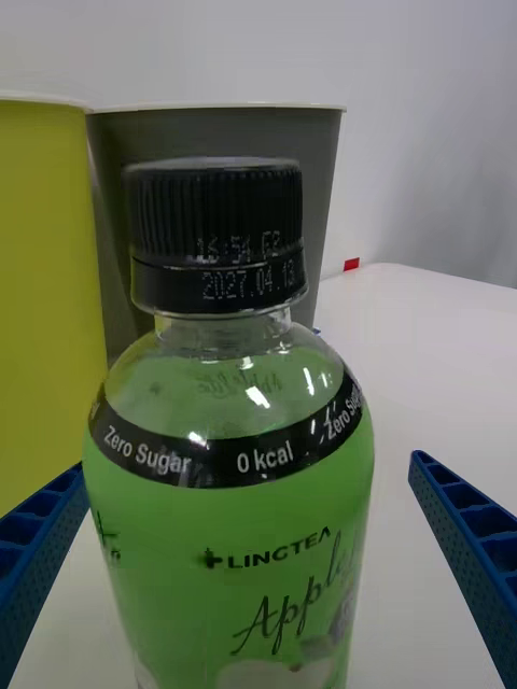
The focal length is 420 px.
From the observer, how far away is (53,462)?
0.824ft

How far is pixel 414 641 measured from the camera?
194 mm

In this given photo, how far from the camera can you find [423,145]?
69.3cm

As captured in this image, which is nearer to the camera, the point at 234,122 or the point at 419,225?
the point at 234,122

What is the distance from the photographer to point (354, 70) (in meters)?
0.556

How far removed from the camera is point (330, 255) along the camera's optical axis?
2.194 ft

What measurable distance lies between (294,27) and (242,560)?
1.856 ft

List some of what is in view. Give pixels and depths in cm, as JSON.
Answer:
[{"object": "bottle", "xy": [233, 486], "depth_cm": 9.1}]

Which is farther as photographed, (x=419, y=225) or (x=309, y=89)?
(x=419, y=225)

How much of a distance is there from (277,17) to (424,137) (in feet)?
1.114

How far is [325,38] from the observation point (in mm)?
510

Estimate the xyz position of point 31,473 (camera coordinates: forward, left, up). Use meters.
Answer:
(0.241, 0.129, -0.073)

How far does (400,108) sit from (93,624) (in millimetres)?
717

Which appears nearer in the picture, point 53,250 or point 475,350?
point 53,250

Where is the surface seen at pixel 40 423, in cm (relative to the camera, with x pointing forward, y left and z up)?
(23.5, 12.1, -4.3)

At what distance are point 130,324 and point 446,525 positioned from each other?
0.305 m

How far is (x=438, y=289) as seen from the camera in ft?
2.074

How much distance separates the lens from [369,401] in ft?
1.233
